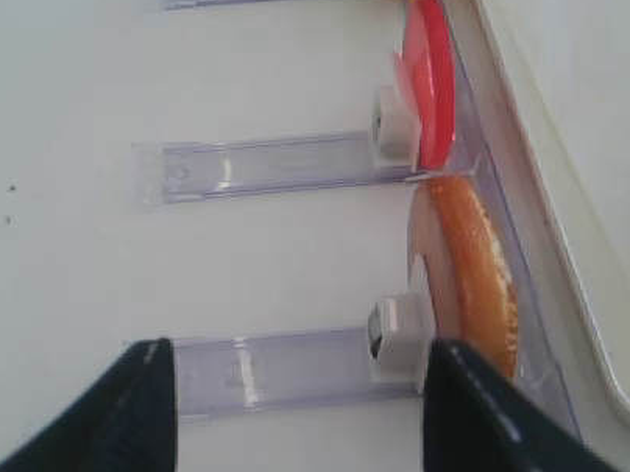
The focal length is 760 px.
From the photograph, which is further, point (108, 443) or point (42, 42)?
point (42, 42)

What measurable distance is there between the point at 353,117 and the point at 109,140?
78 millimetres

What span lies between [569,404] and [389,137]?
0.08 meters

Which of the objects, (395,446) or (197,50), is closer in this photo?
(395,446)

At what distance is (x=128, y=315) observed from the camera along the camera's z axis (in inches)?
8.30

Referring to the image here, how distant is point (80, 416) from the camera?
9.1cm

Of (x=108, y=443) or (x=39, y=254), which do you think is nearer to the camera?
(x=108, y=443)

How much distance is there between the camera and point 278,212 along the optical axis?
22.8cm

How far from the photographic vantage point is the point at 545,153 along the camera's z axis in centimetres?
23.6

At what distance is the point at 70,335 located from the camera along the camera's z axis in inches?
8.17

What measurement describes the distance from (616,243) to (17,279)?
0.561 ft

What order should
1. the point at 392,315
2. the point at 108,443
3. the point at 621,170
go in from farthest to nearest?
the point at 621,170 > the point at 392,315 > the point at 108,443

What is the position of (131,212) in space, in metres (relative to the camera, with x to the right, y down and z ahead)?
(-0.055, -0.007, 0.229)

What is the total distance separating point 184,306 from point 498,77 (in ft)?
0.41

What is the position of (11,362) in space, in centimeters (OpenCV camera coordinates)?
(-8.0, 3.3, 20.3)

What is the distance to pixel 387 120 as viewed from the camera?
0.21 metres

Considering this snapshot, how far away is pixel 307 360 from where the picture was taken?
20.7 centimetres

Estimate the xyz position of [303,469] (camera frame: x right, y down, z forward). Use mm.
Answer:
(-3, 58, 193)

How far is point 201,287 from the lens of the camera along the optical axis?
0.21 meters

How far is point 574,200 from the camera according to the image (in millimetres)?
229

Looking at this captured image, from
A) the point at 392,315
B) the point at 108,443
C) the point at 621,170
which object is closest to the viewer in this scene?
the point at 108,443

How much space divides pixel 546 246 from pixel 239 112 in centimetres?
10.4

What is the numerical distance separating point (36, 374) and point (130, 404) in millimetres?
119
